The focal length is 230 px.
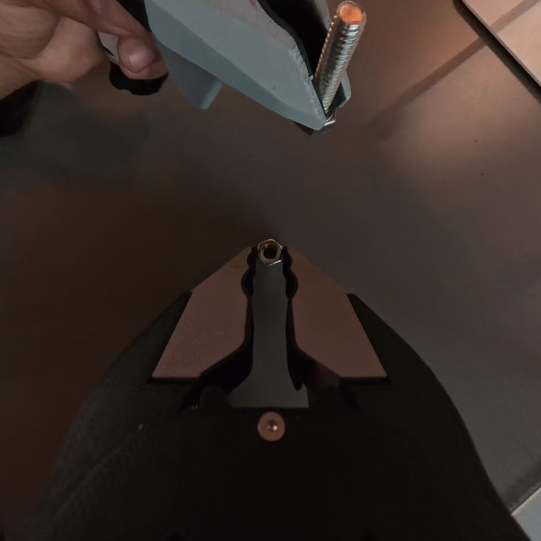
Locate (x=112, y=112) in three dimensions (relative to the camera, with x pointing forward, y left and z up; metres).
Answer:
(0.177, 0.123, 0.124)

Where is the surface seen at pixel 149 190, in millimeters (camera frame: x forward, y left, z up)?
(167, 89, 59)

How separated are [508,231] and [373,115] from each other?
124mm

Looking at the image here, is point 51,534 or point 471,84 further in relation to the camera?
point 471,84

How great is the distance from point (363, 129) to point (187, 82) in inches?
5.00

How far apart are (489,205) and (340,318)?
159 millimetres

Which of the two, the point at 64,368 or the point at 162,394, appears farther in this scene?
the point at 64,368

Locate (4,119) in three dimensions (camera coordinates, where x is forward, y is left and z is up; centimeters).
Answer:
(17.4, 20.4, 11.6)

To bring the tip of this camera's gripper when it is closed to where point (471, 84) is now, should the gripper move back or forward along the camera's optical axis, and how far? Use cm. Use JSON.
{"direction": "forward", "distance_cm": 1.9}

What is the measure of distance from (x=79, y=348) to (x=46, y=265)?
0.212 ft

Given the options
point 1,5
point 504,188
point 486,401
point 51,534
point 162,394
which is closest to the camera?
point 51,534

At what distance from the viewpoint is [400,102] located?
6.74 inches

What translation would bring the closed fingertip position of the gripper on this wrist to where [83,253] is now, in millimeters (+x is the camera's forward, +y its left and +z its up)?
(8, 132, -1)

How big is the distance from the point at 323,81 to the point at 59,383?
0.719 ft

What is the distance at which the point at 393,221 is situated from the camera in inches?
6.20

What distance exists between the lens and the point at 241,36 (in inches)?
2.70

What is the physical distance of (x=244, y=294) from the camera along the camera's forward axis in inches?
3.72

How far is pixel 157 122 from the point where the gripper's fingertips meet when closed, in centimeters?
13.4

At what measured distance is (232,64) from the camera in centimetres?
7.3

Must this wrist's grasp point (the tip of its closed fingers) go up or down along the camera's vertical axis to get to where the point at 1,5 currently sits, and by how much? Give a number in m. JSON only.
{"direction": "up", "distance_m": 0.094}

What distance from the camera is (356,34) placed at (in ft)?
0.211

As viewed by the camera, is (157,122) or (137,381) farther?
(157,122)

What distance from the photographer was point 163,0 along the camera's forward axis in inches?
2.45

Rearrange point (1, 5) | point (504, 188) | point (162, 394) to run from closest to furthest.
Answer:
point (162, 394)
point (1, 5)
point (504, 188)

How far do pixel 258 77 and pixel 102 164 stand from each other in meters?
0.156

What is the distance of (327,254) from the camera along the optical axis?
156 millimetres

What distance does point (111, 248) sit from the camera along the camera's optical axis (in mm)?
161
